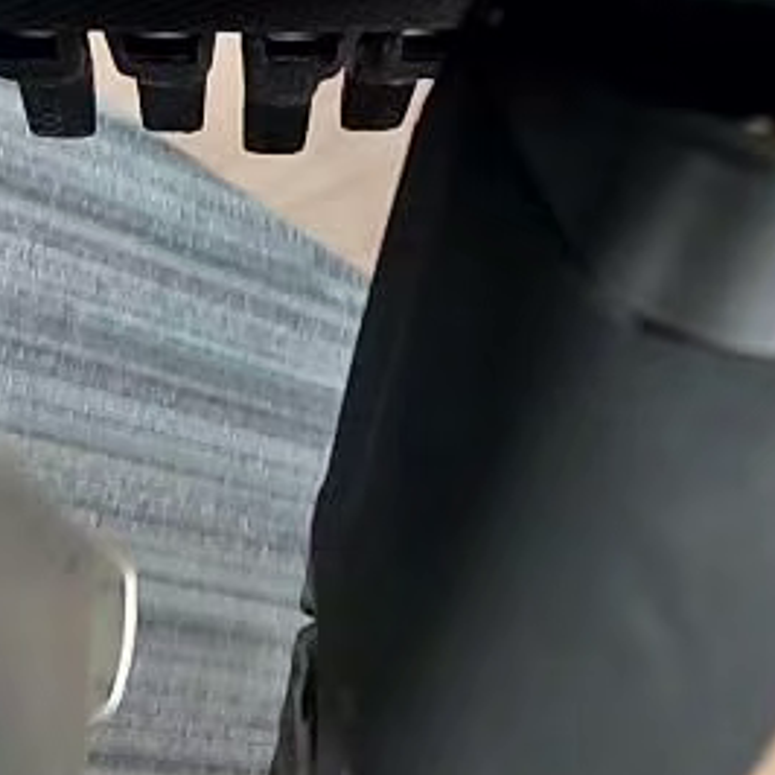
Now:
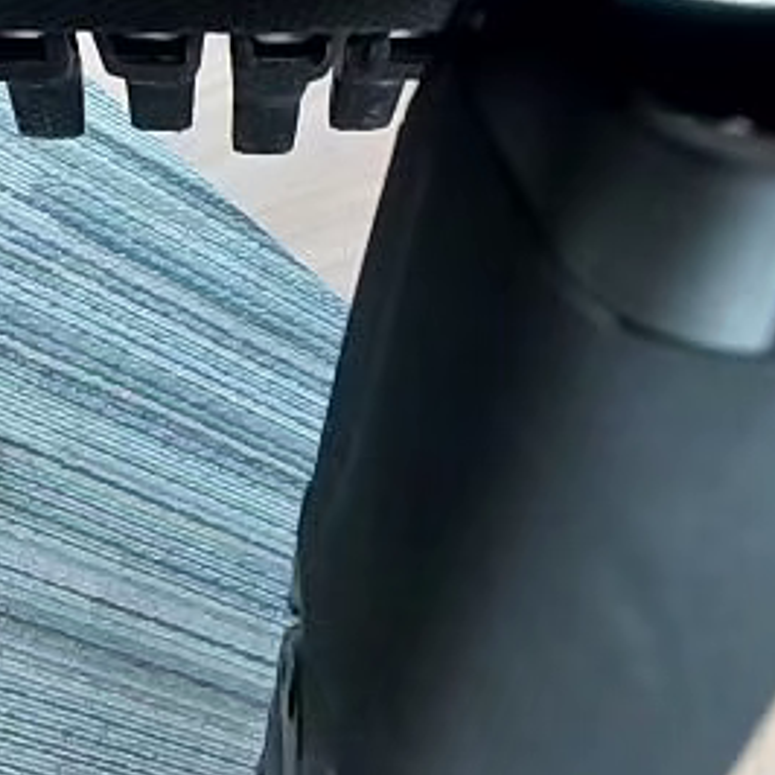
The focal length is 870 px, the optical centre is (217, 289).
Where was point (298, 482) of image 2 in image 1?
[268, 417]
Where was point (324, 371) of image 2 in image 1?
[278, 298]
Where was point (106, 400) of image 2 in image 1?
[56, 360]
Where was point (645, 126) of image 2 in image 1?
on the gripper
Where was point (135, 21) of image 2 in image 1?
on the gripper
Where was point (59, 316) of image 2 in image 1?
out of view
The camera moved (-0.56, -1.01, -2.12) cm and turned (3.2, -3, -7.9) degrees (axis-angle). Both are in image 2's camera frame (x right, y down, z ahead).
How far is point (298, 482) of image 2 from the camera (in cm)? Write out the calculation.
Match in image 1: (268, 417)
Lens distortion: small
Corrected for the turn = (268, 417) rotated by (-3.2, 3, 7.9) degrees = (293, 477)
Shift in x = 293 − 298 = -5 px, too small to triangulate
Depth ≈ 56.2 cm
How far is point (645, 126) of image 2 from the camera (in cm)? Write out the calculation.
Match in image 1: it moves with the camera, so can't triangulate
Depth ≈ 4.3 cm
